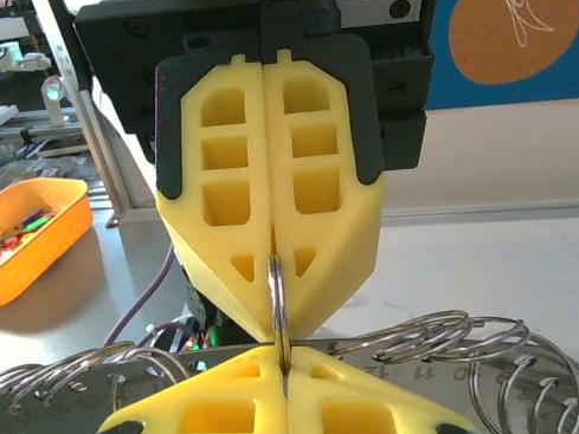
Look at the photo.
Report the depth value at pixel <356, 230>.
Around 3.8 in
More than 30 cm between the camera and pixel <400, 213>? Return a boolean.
True
